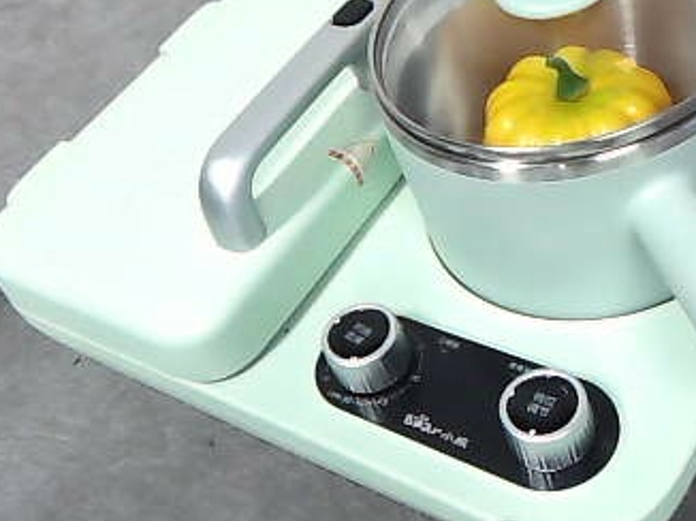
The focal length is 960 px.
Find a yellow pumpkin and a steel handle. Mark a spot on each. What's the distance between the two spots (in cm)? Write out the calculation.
Yellow pumpkin: at (579, 101), depth: about 39.2 cm
Steel handle: at (259, 146), depth: about 40.2 cm
Offset in the image plane: about 13.3 cm
Depth offset = 40.2 - 39.2 = 1.0 cm
Distance = sqrt(offset in the image plane^2 + depth offset^2) = sqrt(13.3^2 + 1.0^2) = 13.3 cm
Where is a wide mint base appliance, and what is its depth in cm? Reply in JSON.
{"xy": [453, 443], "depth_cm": 36.8}
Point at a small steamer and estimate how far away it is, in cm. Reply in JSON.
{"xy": [575, 218], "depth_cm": 34.0}
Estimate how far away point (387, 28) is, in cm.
37.9
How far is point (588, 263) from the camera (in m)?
0.36
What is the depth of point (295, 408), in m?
0.40
